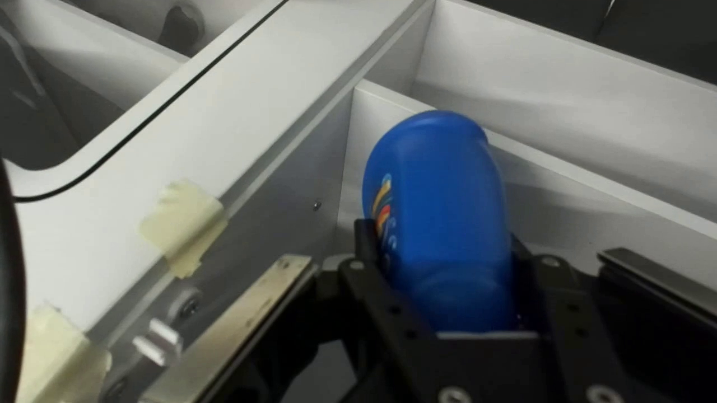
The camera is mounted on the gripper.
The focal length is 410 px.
Question: I need the width of the tape located at (185, 224).
Answer: Approximately 2.1 centimeters.

